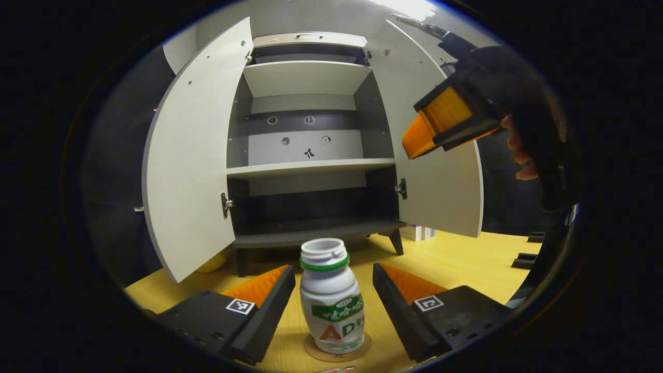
Q1. In this picture, how far from the camera is the spot at pixel [384, 295]?
A1. Its depth is about 3.9 inches.

Q2. Check which of the spot at pixel [353, 173] and the spot at pixel [402, 112] is farther from the camera.
A2. The spot at pixel [353, 173] lies farther out.

Q3. Is the spot at pixel [448, 195] located more distant from the camera compared to the spot at pixel [265, 129]? True or false?
A3. False.

